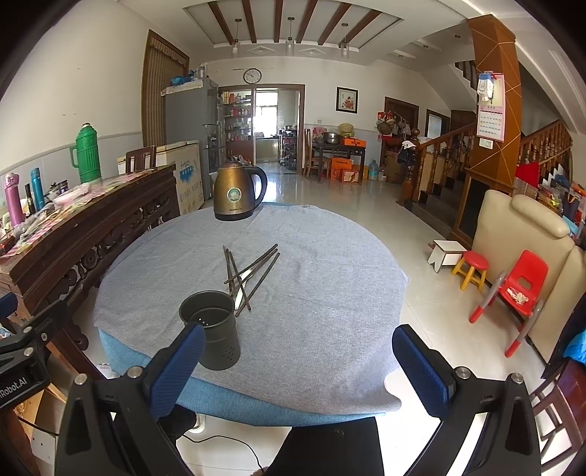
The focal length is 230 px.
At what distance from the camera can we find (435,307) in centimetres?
128.2

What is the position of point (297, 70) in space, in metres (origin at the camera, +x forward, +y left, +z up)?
(3.441, -0.022, 3.872)

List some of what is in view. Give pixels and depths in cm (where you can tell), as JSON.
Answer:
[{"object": "spoon", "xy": [239, 301]}, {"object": "bronze kettle", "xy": [238, 194], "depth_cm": 78.1}, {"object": "dark perforated holder", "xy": [212, 330], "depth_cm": 26.8}, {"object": "round table", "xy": [330, 293], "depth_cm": 48.7}]

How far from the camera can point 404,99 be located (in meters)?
3.85

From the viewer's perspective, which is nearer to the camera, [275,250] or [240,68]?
[275,250]

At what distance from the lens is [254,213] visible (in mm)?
878

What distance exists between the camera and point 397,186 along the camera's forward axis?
4.29m

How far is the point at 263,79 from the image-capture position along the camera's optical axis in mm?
3498

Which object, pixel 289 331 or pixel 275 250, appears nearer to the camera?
pixel 289 331

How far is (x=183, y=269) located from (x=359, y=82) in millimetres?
5217

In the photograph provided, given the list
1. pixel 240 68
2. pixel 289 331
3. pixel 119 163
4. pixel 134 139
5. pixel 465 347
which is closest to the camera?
pixel 289 331

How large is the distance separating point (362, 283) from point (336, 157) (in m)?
4.19

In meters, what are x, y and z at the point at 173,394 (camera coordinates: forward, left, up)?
(0.069, 0.050, -0.055)

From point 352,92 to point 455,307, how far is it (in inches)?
183.81

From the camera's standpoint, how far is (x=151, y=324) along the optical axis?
1.223ft

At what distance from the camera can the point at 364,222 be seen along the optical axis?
245.1 centimetres

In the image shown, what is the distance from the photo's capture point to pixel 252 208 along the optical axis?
85.4 centimetres

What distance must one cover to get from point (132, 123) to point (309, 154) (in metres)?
3.44
